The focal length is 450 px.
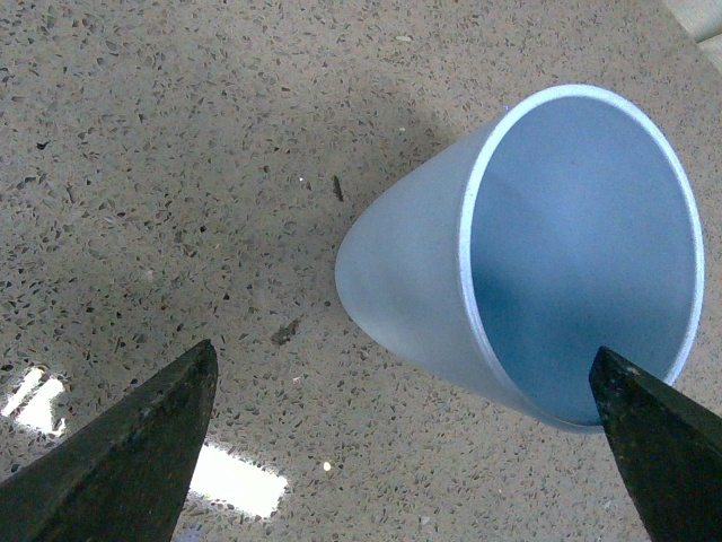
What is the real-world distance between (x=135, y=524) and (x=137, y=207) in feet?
0.37

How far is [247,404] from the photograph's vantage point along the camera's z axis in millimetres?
167

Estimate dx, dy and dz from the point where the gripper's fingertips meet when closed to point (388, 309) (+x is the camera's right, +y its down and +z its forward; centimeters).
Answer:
(0.0, -1.1, 1.9)

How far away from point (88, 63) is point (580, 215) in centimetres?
16.9

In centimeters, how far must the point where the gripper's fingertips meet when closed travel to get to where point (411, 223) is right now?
3.2

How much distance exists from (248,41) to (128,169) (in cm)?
7.0

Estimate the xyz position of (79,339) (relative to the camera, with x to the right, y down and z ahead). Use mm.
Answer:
(-88, 19, 146)

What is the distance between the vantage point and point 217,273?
16.5cm

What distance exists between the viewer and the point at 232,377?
165 millimetres

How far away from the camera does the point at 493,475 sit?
0.692 ft

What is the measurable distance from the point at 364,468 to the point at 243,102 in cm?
15.3

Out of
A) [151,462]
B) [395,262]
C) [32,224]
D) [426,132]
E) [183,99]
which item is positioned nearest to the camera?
[151,462]

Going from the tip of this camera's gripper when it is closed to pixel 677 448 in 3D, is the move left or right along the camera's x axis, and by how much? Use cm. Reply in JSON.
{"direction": "right", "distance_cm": 4.7}

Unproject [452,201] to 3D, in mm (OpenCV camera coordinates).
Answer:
(20, -16, 89)

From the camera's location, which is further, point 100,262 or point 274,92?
point 274,92

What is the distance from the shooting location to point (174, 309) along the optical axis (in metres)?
0.16

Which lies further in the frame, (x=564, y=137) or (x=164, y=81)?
(x=164, y=81)

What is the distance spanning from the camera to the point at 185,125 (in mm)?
163

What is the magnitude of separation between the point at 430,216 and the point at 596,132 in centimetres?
5.3

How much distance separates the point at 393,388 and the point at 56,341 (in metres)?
0.12

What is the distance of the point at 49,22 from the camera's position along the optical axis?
148 millimetres

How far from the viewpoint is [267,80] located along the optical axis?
0.18 meters

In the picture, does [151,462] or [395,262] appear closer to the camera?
[151,462]

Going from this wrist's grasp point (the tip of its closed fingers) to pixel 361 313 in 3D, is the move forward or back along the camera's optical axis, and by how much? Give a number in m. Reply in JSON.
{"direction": "forward", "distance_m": 0.052}

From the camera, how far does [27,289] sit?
5.56 inches

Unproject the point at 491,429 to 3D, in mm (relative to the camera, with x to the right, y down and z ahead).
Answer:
(66, 70, 211)

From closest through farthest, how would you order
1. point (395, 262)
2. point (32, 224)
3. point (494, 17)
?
point (395, 262), point (32, 224), point (494, 17)
